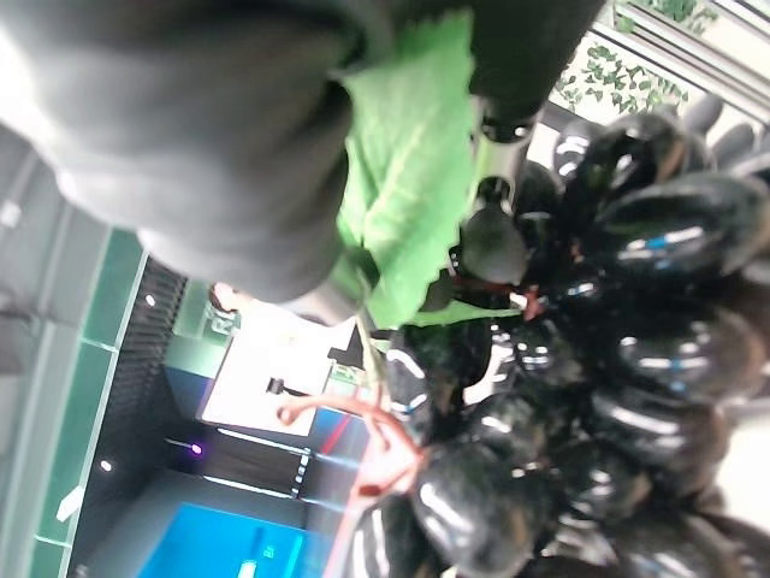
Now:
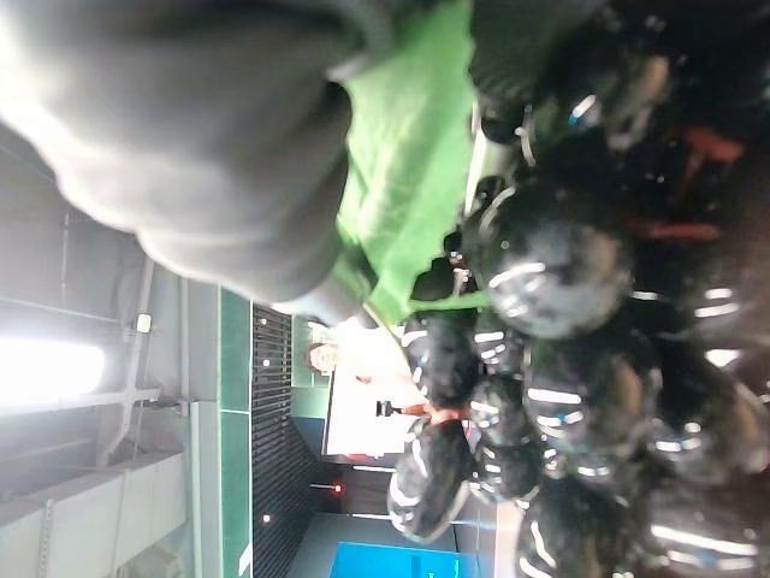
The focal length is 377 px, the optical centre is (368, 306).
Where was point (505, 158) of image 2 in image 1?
moved
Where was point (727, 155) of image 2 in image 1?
moved
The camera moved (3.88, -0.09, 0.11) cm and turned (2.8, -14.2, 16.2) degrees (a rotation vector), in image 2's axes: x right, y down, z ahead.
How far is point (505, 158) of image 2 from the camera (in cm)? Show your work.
Same point in image 1: it moved, so can't triangulate
Depth by eye ≈ 8.5 cm
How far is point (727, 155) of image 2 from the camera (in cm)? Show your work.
Same point in image 1: it moved, so can't triangulate
Depth by eye ≈ 6.7 cm
